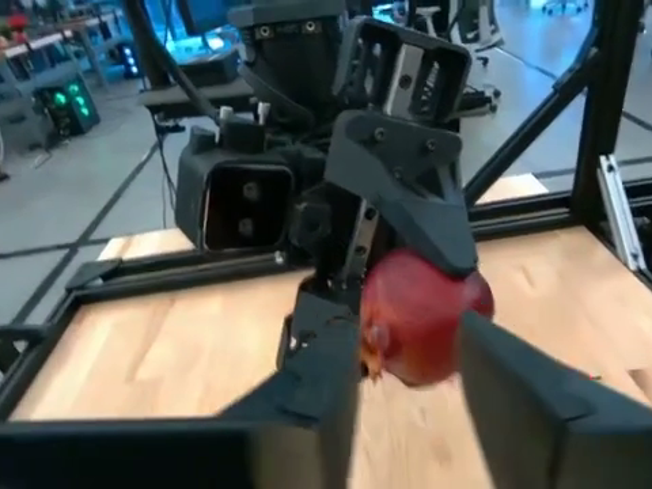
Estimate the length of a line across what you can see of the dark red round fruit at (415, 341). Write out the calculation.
True size ≈ 3.8 cm
Opposite edges: (403, 380), (438, 270)
Size in the image = √((438 - 403)² + (380 - 270)²) = 115 px
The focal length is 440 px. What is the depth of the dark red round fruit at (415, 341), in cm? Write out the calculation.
Depth = focal length × true size / size in the image = 440 × 3.8 / 115 = 14.5 cm
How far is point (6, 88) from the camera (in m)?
3.917
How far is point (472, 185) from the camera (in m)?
0.576
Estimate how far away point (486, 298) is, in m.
0.142
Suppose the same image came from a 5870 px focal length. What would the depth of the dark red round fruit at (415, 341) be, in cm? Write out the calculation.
Depth = focal length × true size / size in the image = 5870 × 3.8 / 115 = 194.0 cm
